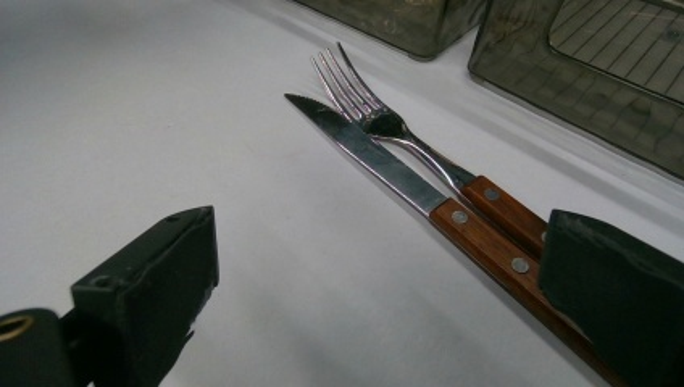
the fork at <379, 121> depth estimate: 17.9cm
viewer distance to the point at <607, 247>: 6.9cm
the point at <513, 76> observed depth: 18.0cm
lens-to-knife at <379, 166> distance: 16.0cm
more distant of the point at <421, 41> / the point at <415, 166>: The point at <421, 41>
